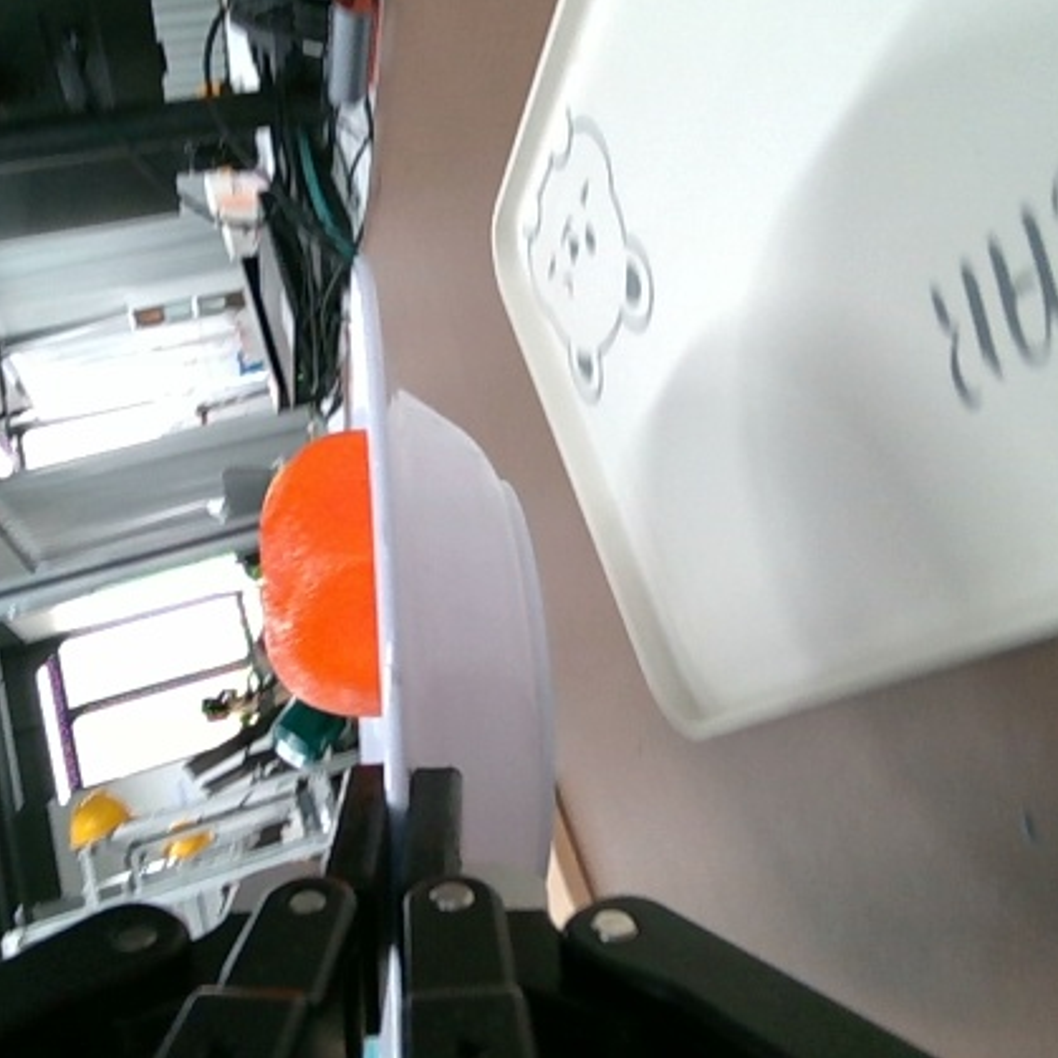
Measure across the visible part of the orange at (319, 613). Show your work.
Real size ≈ 5.8 cm
Endpoints: (312, 444), (324, 711)
Size in pixels = sqrt((324 - 312)^2 + (711 - 444)^2) = 267 px
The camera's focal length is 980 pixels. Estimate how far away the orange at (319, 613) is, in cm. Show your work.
Depth = focal length * real size / size in pixels = 980 * 5.8 / 267 = 21.3 cm
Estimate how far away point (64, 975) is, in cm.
10.2
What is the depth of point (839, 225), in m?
0.266
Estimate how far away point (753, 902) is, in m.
0.429
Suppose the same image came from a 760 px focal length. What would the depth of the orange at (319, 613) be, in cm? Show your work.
Depth = focal length * real size / size in pixels = 760 * 5.8 / 267 = 16.5 cm
